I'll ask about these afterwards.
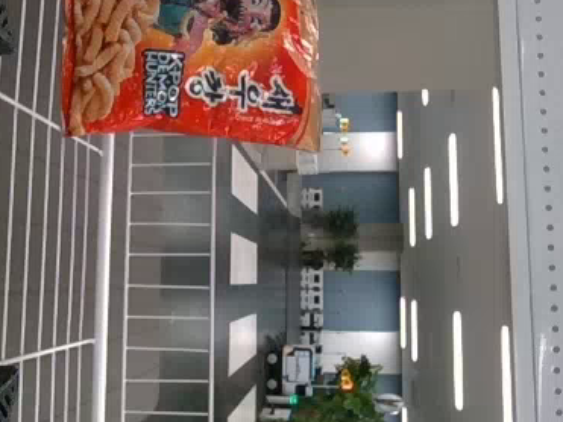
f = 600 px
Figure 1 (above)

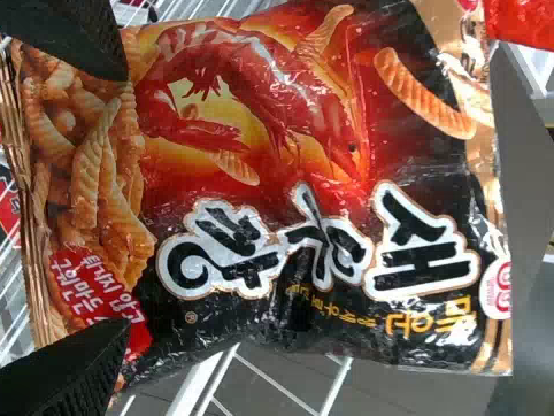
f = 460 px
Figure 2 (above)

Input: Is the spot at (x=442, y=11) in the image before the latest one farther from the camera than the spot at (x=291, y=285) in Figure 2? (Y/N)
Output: Y.
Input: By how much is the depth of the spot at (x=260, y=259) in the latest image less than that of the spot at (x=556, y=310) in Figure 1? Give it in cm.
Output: 31 cm.
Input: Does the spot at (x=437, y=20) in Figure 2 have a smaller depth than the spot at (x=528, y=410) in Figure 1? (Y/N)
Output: Y.
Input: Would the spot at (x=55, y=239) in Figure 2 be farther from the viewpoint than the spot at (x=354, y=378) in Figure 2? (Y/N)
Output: N.
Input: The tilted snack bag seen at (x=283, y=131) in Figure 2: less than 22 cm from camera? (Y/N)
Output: Y.
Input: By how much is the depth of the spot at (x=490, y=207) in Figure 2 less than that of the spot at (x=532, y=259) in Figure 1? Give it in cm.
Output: 32 cm.
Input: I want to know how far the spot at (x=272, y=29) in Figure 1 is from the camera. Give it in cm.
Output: Approximately 47 cm.
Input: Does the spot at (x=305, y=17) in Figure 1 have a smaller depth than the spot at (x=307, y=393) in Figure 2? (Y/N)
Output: Y.
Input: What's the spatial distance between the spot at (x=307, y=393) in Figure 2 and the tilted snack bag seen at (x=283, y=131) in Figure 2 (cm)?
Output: Approximately 49 cm.
